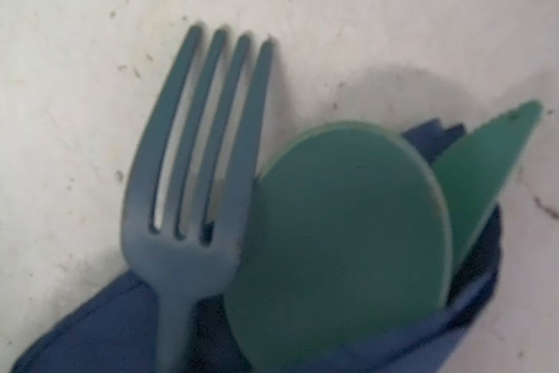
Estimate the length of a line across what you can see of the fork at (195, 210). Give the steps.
Actual size ≈ 2.2 cm
Opposite edges: (125, 199), (247, 219)
Size in the image = sqrt((247 - 125)^2 + (219 - 199)^2) = 124 px
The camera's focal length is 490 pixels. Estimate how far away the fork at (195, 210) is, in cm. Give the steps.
Depth = focal length * actual size / size in the image = 490 * 2.2 / 124 = 8.7 cm
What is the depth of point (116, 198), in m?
0.104
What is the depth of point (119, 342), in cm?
10.2
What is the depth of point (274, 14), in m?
0.095
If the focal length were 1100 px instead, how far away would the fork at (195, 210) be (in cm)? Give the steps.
Depth = focal length * actual size / size in the image = 1100 * 2.2 / 124 = 19.5 cm
